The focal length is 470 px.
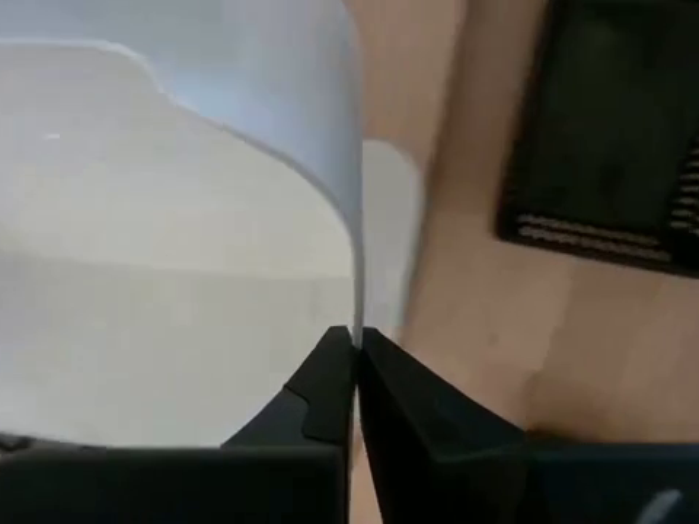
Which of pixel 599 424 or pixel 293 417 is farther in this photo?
pixel 599 424

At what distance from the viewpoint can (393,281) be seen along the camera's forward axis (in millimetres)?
282

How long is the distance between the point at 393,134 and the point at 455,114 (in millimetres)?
57

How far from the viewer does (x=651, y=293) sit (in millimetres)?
296

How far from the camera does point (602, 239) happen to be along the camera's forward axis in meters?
0.297

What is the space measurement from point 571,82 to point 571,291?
128mm

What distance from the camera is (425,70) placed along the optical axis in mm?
266

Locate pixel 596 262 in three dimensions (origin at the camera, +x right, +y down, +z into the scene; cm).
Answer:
(15.2, 0.1, 30.1)

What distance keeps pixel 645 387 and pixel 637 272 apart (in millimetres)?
74

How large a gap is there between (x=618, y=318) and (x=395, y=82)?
0.200m

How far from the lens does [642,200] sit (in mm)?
288

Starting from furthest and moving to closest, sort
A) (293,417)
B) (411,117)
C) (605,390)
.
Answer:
(605,390) → (411,117) → (293,417)

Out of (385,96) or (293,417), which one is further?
(385,96)

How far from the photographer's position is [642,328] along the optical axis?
30.1 cm

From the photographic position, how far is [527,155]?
11.78 inches

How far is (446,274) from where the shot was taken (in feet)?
1.080

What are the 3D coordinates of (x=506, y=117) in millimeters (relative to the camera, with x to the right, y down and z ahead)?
(96, -90, 298)
